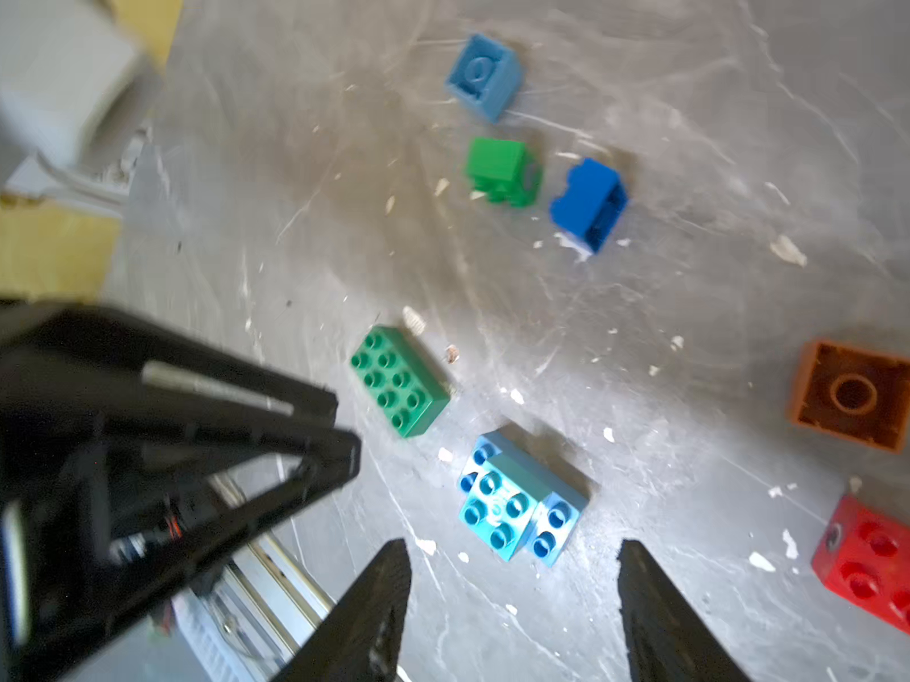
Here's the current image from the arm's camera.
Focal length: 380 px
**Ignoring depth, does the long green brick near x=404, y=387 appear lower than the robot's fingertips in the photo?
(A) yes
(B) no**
B

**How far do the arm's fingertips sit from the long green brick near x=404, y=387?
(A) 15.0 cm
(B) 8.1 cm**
A

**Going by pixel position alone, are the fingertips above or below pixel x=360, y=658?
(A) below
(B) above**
B

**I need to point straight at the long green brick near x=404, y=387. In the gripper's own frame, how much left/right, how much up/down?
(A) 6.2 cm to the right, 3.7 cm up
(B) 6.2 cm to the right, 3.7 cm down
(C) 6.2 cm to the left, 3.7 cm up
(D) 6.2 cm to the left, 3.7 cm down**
D

